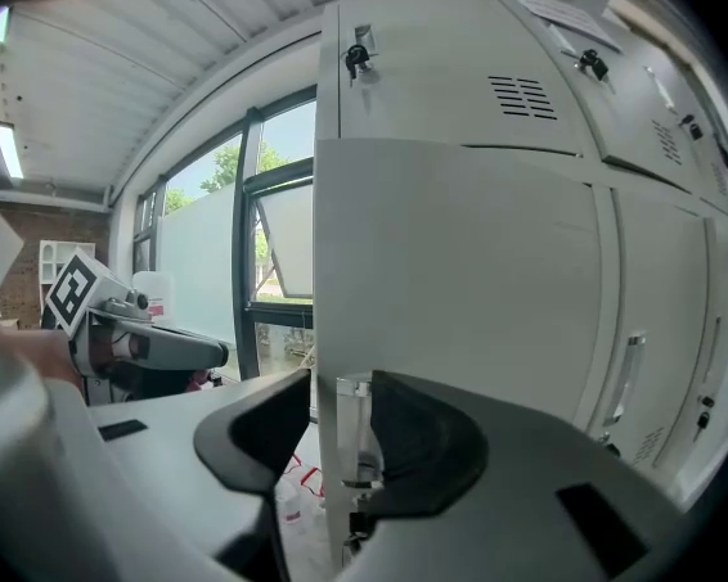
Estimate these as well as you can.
[INFO] the point at (421, 351) depth: 0.171 metres
[INFO] the point at (517, 221) to the point at (409, 287) straight line: 0.113 metres
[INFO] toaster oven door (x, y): no toaster oven door in view
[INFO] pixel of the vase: not in view
